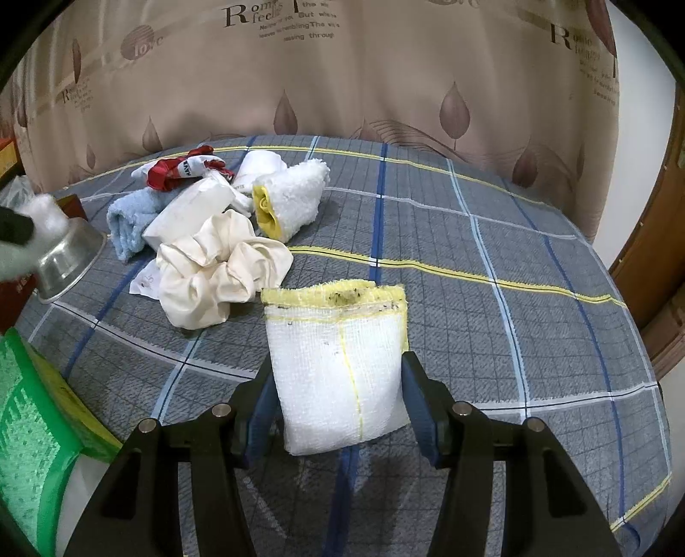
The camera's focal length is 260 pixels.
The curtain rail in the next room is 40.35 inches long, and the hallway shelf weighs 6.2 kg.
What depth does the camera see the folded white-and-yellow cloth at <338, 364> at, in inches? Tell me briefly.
Somewhere near 3.8 inches.
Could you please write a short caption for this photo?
A black gripper holds a folded cloth over a checked surface, with a small pile of soft items behind it.
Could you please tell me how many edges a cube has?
A cube has 12 edges.
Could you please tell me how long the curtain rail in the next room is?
The curtain rail in the next room is 40.35 inches long.
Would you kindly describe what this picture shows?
Two dark gripper fingers are on either side of a folded white cloth with yellow edging, above a blue-grey checked cloth with a cream scrunchie, other crumpled items, a metal bowl and a patterned curtain beyond.
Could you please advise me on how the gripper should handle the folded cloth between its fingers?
Please keep a gentle but steady grip on both sides so that the cloth stays folded and doesn't slip.
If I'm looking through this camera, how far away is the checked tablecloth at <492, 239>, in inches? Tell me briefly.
9.3 inches from the camera.
